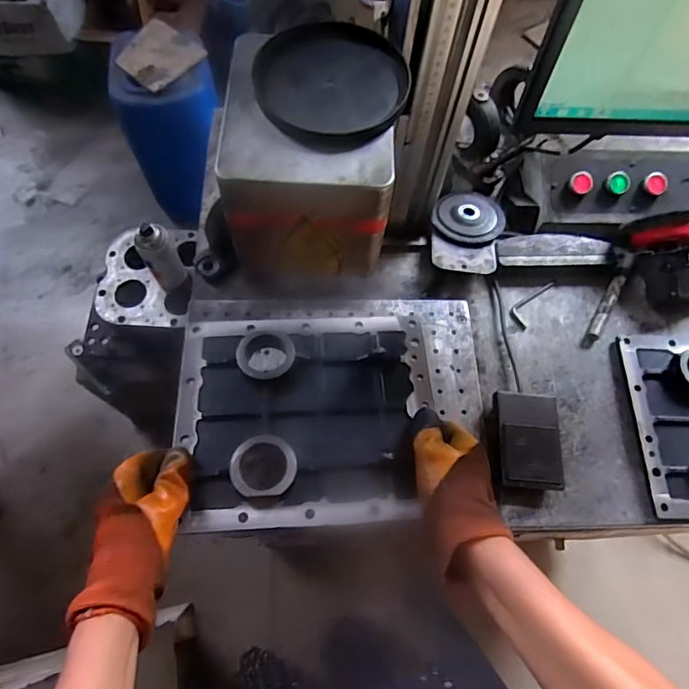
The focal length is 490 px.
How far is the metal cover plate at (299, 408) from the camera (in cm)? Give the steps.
Edges: (175, 419), (408, 419)
Real span ≈ 22.3 cm
Span in the image = 408 - 175 = 233 px
Distance from the camera = focal length · real span / span in the image = 490 · 22.3 / 233 = 46.9 cm
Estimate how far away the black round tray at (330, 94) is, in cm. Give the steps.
Edges: (252, 85), (410, 85)
Real span ≈ 9.3 cm
Span in the image = 410 - 252 = 158 px
Distance from the camera = focal length · real span / span in the image = 490 · 9.3 / 158 = 28.8 cm
